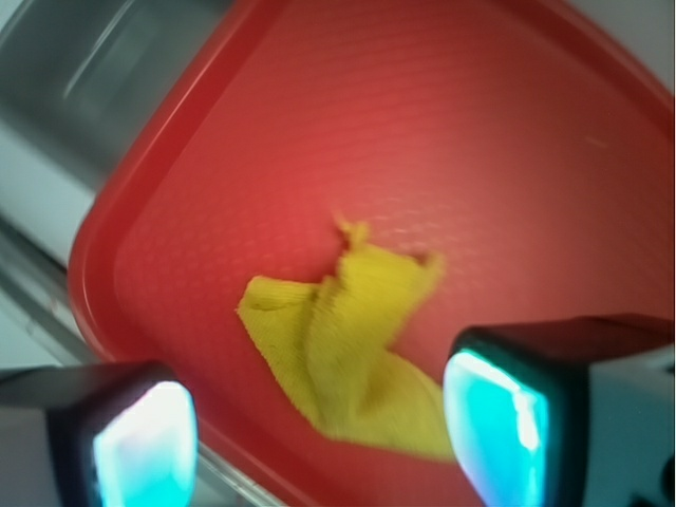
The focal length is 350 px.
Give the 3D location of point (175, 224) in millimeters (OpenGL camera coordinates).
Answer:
(-77, 18, -183)

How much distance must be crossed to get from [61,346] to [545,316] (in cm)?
24.8

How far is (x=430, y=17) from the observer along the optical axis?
185mm

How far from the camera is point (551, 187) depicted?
6.91 inches

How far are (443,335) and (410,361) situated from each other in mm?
21

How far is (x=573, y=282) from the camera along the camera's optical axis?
6.76 inches

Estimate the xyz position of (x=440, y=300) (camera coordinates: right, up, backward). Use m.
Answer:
(0.060, -0.021, -0.174)

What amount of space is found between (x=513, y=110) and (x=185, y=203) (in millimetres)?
182

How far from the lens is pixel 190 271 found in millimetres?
181

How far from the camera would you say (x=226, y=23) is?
176 millimetres

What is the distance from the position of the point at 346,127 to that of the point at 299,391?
133 millimetres

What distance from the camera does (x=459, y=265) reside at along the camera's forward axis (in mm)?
175

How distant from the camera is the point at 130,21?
0.657 ft

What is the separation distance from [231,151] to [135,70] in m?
0.09

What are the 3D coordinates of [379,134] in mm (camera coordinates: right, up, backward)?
(31, 65, -182)

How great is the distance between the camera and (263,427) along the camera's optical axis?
17.4 centimetres

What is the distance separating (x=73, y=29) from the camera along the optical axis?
0.664ft

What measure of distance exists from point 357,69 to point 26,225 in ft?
0.68
